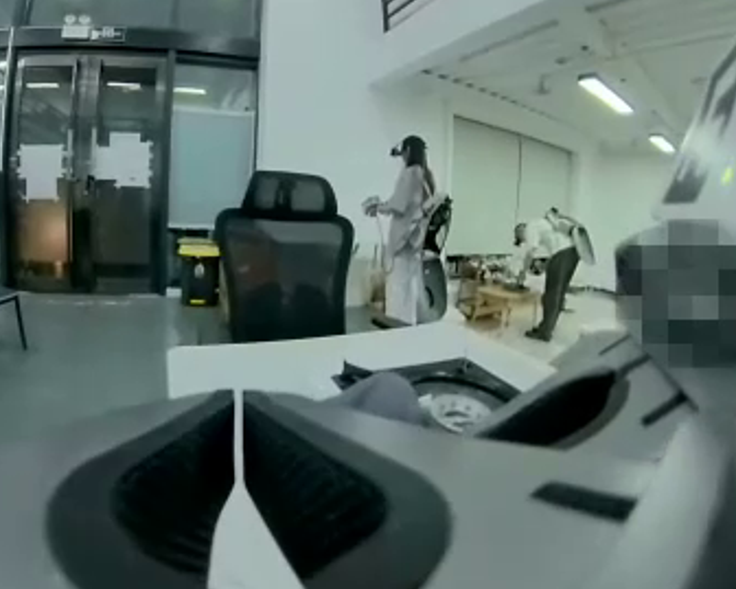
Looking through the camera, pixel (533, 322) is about 4.36 metres away.
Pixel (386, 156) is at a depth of 3.53 metres.
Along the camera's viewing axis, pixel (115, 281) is 2.55 metres out.
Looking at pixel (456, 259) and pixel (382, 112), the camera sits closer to pixel (382, 112).
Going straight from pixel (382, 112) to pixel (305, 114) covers 0.91 metres.
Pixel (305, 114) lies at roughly 2.93 metres from the camera.
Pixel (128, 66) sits 2.02 metres from the camera.
